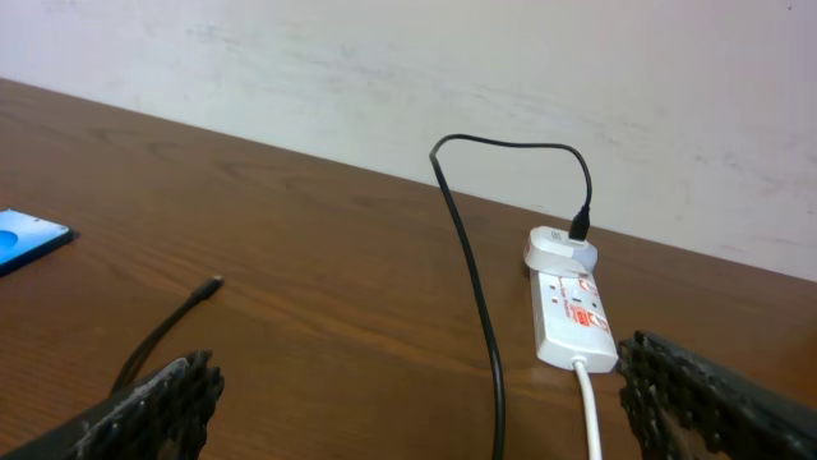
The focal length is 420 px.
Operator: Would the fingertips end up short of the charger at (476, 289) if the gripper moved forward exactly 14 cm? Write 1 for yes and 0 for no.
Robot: 1
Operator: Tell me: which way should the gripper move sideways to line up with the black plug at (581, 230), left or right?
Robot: Right
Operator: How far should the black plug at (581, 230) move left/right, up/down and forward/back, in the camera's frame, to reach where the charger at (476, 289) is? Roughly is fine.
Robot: Left: 11 cm, down: 6 cm, back: 2 cm
